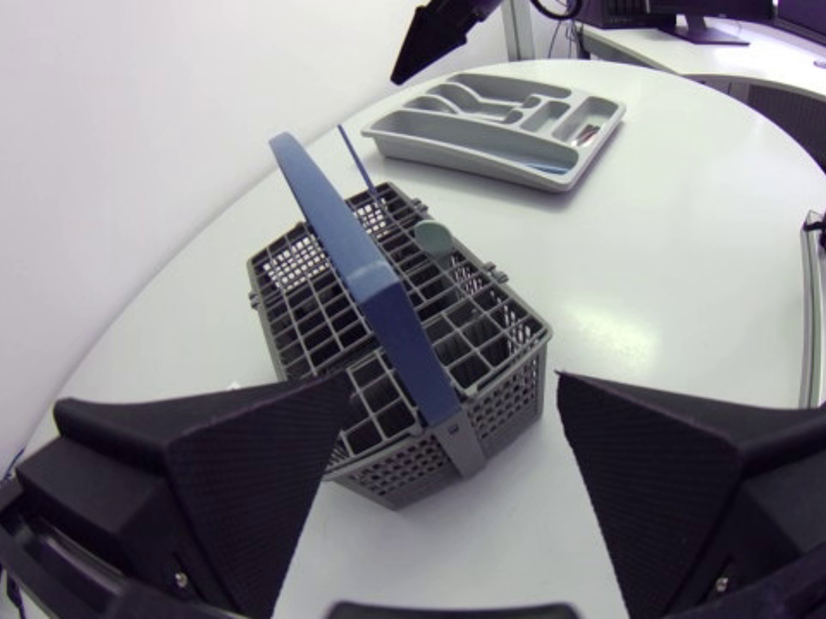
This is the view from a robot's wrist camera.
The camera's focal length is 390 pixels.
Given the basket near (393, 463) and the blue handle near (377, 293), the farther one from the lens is the basket.
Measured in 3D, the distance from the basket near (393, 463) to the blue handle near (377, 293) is 122 mm.
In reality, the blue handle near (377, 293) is 15 mm wide.
